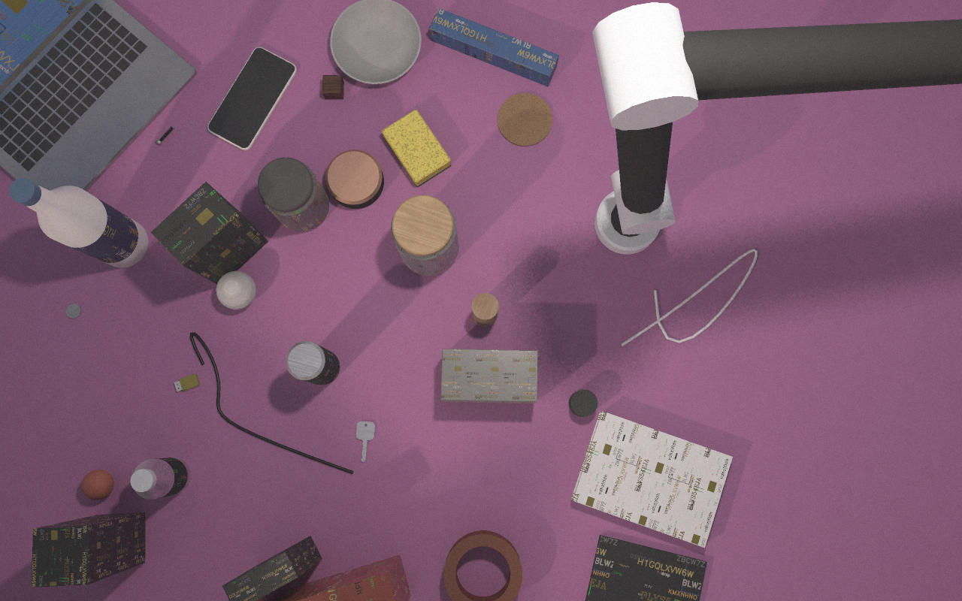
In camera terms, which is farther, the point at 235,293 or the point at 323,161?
the point at 323,161

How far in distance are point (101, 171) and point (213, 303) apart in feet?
0.879

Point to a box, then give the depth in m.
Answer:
[494,47], 1.353 m

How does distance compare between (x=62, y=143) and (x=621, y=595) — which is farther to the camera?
(x=62, y=143)

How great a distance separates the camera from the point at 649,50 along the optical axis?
705mm

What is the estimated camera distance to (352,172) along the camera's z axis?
52.47 inches

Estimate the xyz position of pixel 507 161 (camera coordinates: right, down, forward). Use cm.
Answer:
(4.1, -21.3, 137.1)

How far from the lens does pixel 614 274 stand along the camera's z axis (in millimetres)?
1345

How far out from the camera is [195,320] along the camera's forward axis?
1.336 meters

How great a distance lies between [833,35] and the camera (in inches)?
29.59

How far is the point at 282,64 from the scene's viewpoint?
1.386m

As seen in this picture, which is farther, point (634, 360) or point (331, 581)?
point (634, 360)

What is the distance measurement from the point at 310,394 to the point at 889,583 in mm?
879

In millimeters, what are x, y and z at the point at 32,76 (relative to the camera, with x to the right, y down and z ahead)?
(-693, -347, 1380)

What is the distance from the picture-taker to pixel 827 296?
1.340 metres

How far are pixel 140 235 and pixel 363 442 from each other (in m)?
0.451

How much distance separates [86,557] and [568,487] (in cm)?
64.7

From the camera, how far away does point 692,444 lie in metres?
1.281
